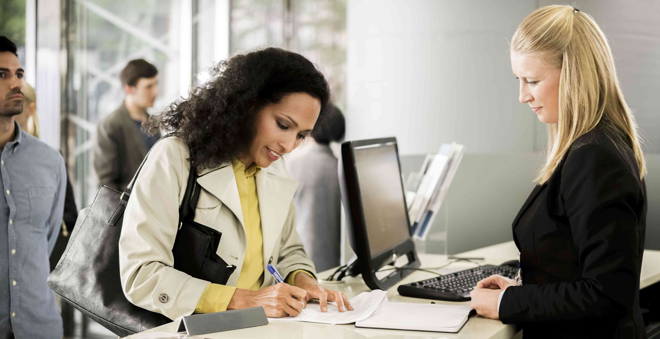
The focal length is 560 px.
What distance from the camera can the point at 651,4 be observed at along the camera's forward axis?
8.71 feet

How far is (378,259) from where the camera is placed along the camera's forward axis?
1738 mm

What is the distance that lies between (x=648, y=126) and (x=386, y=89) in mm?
1290

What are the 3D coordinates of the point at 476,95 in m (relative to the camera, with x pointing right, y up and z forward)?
(0.76, 0.38, 2.90)

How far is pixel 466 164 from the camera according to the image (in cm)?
284

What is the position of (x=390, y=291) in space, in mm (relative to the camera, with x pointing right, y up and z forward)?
(190, -380, 1754)

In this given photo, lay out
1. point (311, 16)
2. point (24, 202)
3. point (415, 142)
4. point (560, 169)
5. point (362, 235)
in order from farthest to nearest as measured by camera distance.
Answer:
point (311, 16) → point (415, 142) → point (24, 202) → point (362, 235) → point (560, 169)

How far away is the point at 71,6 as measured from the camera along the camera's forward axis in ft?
12.7

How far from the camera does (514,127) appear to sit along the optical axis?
2900mm

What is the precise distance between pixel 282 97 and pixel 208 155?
0.87 ft

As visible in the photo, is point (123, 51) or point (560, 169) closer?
point (560, 169)

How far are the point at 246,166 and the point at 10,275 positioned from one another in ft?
3.26

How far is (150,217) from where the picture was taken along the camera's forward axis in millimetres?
1331

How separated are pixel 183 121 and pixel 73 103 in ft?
9.01

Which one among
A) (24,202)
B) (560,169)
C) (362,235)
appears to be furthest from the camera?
(24,202)

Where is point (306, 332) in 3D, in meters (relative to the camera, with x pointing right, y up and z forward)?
(-0.05, -0.36, 1.23)

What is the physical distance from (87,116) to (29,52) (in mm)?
549

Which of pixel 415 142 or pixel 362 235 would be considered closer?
pixel 362 235

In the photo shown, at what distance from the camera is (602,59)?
1255mm

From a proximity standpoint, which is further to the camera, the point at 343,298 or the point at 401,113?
the point at 401,113

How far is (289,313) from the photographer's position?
4.42 feet

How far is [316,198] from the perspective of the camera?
120 inches

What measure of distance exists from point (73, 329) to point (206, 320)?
325 cm
